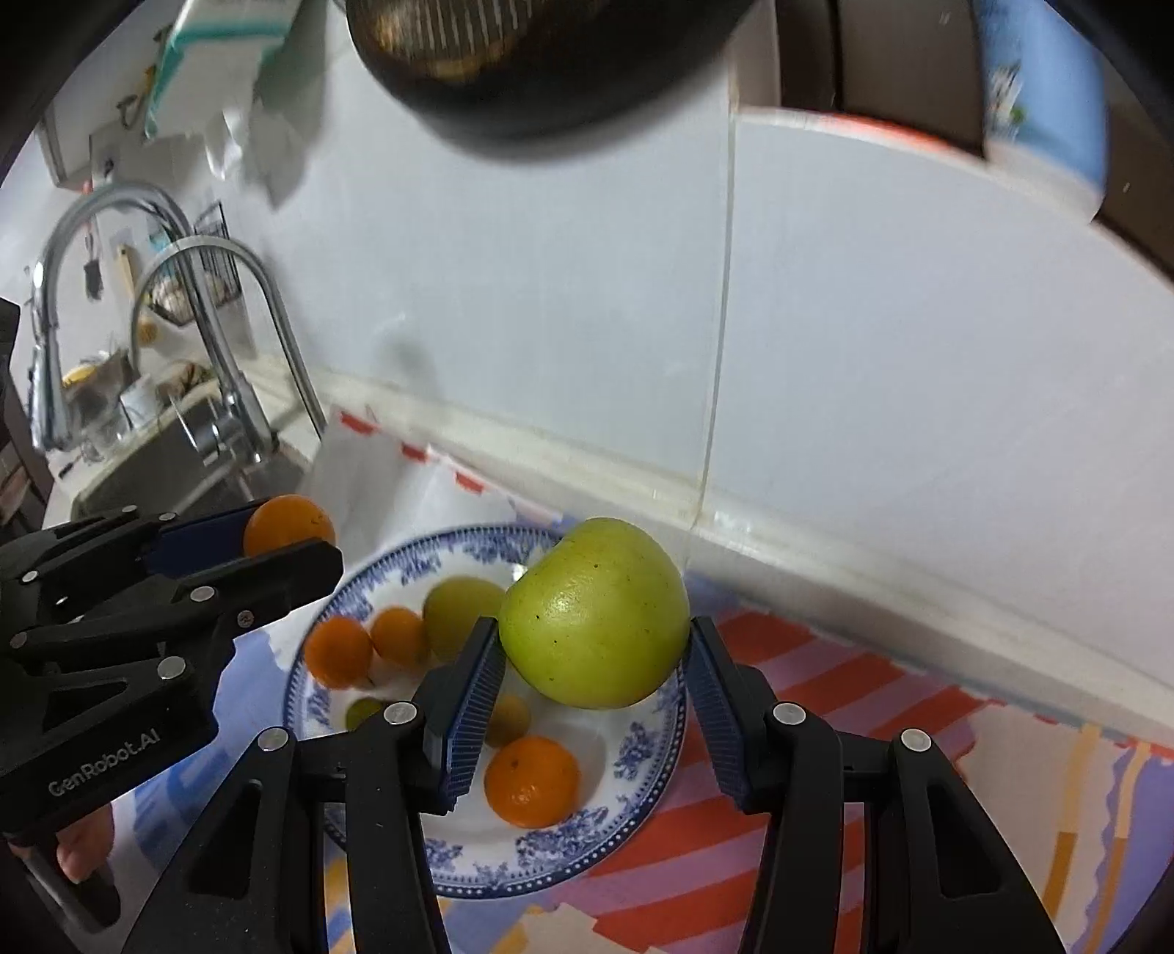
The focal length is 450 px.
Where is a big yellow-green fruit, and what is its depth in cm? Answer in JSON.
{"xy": [593, 627], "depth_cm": 9.6}
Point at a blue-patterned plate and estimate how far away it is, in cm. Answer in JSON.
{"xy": [625, 750], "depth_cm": 18.6}
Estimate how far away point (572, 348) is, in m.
0.230
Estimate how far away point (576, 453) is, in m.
0.278
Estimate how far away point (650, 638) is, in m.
0.098
